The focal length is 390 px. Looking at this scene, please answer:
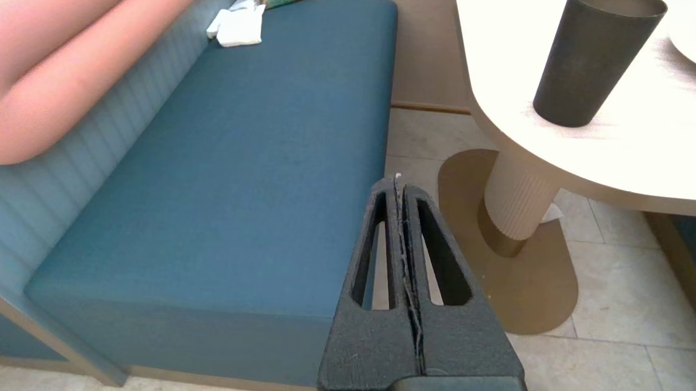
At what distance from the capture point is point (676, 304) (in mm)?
1130

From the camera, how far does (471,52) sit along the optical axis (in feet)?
1.617

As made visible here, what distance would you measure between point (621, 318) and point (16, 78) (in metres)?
1.432

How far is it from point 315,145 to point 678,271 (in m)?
1.212

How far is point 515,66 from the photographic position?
472 mm

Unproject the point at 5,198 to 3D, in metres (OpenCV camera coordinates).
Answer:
(-0.460, 0.004, 0.544)

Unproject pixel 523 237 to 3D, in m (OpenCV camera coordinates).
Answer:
(0.504, 0.121, 1.118)

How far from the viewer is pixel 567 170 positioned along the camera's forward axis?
0.344 meters

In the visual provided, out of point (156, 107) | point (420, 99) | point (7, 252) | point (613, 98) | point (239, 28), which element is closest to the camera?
point (613, 98)

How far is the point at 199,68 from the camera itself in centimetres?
100.4

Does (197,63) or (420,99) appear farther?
(420,99)

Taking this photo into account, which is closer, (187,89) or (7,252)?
(7,252)

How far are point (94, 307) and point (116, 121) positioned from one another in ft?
1.169

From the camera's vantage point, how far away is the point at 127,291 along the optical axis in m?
0.565

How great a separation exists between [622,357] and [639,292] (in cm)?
24.3

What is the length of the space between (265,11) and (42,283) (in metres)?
0.990

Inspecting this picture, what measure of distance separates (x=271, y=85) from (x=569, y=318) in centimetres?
102.9

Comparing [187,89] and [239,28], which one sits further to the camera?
[239,28]

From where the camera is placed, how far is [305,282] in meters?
0.584

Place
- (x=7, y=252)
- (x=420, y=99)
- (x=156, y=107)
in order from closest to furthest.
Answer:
(x=7, y=252), (x=156, y=107), (x=420, y=99)

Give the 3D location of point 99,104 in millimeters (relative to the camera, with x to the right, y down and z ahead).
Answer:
(-439, -161, 717)

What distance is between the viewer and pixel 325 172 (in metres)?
0.745

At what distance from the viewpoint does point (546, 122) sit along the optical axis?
1.297 ft
